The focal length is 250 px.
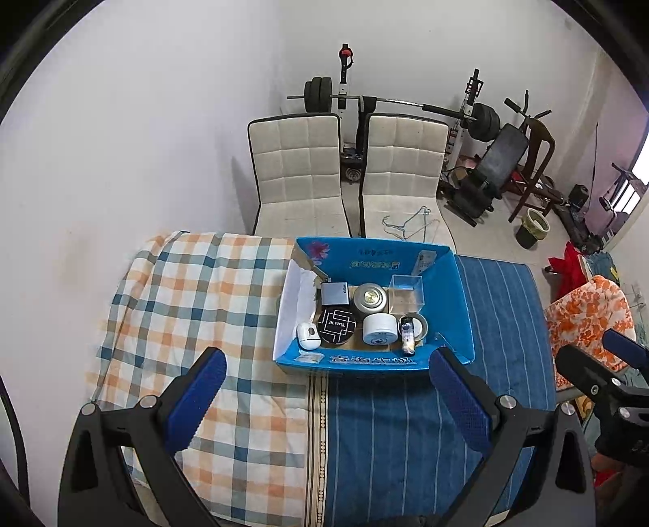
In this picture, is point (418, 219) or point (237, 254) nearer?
point (237, 254)

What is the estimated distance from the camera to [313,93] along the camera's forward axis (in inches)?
55.00

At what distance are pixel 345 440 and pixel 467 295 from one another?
0.441 m

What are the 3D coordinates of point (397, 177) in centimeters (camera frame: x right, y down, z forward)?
(34.6, -48.0, 112.4)

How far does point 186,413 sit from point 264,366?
428mm

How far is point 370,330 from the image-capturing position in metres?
0.445

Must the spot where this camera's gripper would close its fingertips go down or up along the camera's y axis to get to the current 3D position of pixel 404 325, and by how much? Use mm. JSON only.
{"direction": "down", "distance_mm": 63}

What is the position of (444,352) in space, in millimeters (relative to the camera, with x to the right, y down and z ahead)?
(53, 35, 99)

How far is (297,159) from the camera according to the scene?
1066 mm

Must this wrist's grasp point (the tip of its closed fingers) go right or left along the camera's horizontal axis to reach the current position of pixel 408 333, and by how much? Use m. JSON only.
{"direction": "right", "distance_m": 0.154}

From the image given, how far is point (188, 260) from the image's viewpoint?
0.596m

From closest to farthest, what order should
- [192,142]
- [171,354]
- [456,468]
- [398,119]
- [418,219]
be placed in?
[456,468]
[171,354]
[192,142]
[398,119]
[418,219]

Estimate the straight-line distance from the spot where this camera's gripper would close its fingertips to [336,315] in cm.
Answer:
36.5

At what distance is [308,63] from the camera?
1.382 metres

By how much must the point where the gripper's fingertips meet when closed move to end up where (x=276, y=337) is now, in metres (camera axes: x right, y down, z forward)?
(-0.083, 0.068, 0.262)

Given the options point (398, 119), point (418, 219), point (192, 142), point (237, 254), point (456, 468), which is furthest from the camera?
point (418, 219)

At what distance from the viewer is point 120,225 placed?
1.603ft

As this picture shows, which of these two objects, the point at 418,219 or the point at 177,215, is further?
the point at 418,219

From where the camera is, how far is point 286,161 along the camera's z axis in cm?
107.2

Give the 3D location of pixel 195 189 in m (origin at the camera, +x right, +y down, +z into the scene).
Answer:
(-0.524, -0.341, 0.846)

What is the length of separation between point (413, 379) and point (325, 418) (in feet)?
0.629

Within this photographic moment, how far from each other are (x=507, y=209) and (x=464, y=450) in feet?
7.265

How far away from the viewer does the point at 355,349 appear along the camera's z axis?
47.2 cm

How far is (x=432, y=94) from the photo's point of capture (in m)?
1.442

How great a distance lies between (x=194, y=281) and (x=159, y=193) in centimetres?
35.8

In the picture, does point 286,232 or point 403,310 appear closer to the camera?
point 403,310

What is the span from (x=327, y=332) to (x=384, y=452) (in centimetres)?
27.1
